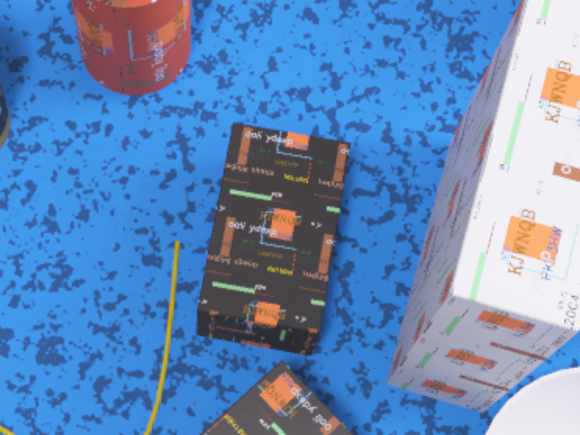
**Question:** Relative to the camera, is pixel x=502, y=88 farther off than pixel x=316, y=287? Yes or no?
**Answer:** no

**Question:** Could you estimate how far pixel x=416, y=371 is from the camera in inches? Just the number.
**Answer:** 31

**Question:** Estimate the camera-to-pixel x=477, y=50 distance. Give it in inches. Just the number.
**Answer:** 36

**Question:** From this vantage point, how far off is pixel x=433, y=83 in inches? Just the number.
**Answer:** 35

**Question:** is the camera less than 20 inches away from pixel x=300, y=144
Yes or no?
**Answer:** no

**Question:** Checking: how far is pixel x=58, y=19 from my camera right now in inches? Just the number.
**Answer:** 35

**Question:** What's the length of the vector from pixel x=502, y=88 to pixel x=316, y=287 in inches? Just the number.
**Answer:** 7

